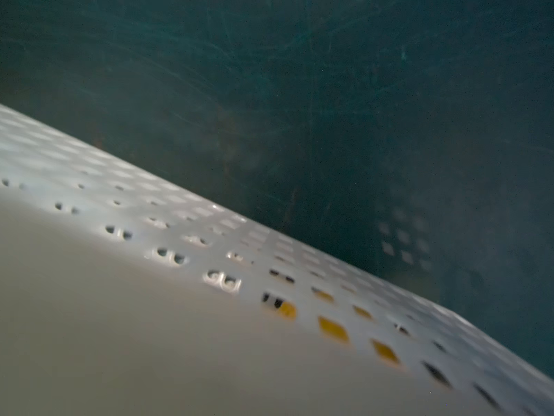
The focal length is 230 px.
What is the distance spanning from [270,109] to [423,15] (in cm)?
7.7

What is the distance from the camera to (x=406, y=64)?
0.325 feet

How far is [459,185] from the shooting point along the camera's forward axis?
10.8cm

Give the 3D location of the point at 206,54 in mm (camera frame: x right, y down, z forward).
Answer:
(-33, -67, 110)

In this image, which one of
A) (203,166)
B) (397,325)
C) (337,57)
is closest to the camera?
(397,325)

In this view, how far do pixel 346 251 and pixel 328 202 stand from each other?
0.088 feet

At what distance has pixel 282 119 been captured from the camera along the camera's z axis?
11.2 cm

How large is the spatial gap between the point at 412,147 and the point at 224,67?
97 mm

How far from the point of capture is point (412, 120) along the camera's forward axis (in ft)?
0.34

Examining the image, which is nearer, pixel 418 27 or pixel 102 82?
pixel 418 27

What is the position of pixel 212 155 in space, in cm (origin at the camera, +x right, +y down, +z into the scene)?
(-3.2, -2.5, 12.1)

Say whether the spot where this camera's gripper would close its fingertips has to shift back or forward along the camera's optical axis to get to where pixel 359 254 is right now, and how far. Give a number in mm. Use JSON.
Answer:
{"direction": "forward", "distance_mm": 25}

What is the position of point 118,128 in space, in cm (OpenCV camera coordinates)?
(-8.0, -3.8, 12.4)

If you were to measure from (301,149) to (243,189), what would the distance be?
0.116ft

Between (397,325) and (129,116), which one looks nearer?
(397,325)

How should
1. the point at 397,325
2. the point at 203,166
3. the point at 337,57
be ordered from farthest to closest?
1. the point at 203,166
2. the point at 337,57
3. the point at 397,325

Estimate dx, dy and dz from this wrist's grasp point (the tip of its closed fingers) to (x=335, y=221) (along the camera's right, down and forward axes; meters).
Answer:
(0.022, -0.040, 0.023)

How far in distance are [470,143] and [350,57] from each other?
6.9cm

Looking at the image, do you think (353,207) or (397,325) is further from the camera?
(353,207)

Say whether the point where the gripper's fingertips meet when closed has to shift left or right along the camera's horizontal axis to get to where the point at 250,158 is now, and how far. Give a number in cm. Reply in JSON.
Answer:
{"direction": "left", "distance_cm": 2.1}

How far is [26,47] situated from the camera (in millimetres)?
120

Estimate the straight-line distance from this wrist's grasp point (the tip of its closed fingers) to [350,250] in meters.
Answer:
0.05

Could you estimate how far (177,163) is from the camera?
0.12 m

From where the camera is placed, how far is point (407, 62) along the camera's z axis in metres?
0.10

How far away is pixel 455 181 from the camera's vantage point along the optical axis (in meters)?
0.11

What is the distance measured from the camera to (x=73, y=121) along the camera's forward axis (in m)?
0.13

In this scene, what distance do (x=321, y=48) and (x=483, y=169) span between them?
95 millimetres
